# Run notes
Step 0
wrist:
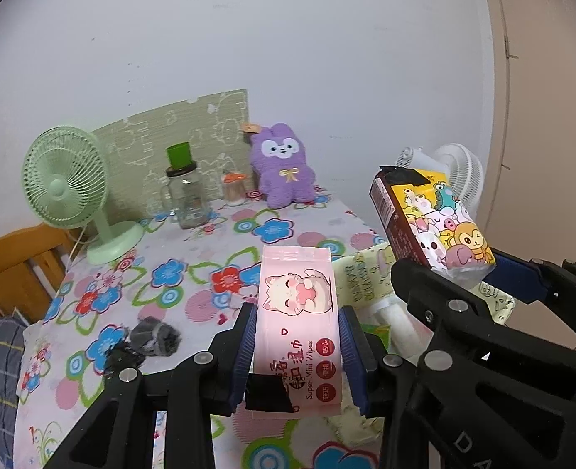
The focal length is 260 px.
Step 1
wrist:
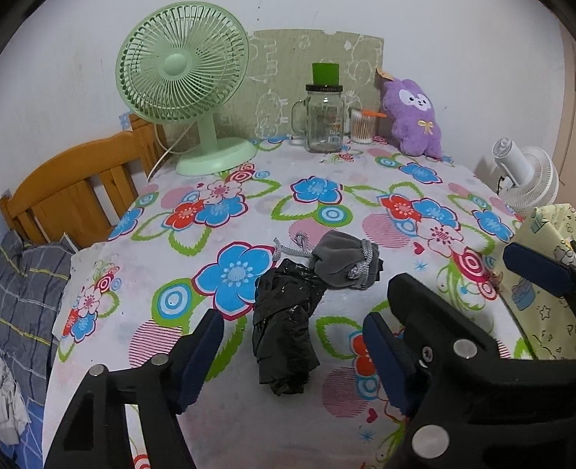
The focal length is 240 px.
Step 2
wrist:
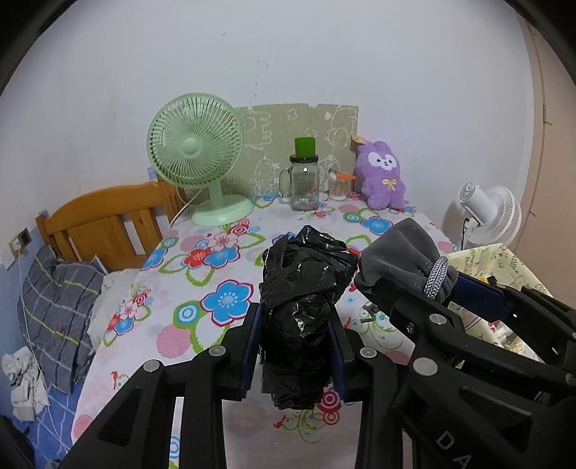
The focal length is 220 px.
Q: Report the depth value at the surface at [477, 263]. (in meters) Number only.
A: 0.237
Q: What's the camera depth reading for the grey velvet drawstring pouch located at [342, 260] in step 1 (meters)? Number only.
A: 0.177
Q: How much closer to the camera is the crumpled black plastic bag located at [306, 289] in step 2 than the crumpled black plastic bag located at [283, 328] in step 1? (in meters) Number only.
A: 0.039
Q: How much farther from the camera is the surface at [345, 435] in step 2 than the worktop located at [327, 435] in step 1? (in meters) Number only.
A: 0.052
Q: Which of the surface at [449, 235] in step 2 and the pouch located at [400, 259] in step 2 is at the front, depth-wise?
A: pouch located at [400, 259] in step 2
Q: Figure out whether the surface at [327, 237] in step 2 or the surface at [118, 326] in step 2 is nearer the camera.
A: surface at [327, 237] in step 2
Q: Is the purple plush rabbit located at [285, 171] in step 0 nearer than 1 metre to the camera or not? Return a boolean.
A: True
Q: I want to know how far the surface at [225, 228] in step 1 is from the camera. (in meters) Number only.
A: 0.275
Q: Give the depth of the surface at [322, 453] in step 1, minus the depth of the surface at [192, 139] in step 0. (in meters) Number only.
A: -0.490
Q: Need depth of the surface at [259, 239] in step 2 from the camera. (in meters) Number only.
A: 0.462
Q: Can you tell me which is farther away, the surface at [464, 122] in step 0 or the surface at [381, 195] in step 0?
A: surface at [464, 122] in step 0
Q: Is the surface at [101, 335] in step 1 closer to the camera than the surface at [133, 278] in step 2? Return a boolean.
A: True
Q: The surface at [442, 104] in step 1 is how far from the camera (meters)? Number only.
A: 0.503
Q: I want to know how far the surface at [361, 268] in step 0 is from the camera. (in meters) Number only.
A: 0.258
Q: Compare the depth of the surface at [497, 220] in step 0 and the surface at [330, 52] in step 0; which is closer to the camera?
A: surface at [330, 52] in step 0
